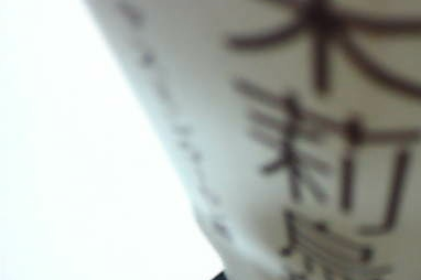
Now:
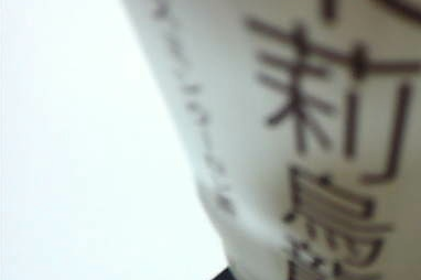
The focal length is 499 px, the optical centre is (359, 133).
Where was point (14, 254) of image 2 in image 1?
out of view
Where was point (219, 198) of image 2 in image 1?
moved
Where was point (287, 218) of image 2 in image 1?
moved
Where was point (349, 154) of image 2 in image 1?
moved
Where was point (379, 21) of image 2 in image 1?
moved
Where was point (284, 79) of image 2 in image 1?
moved
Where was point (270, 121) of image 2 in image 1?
moved
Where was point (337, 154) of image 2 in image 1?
moved
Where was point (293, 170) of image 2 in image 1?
moved
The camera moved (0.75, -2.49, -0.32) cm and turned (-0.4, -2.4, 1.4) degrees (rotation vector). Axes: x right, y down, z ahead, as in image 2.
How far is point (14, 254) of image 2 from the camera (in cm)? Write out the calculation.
Same point in image 1: out of view, so can't triangulate
Depth ≈ 57.8 cm
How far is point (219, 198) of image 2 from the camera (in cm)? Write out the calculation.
Same point in image 1: it moved, so can't triangulate
Depth ≈ 5.2 cm
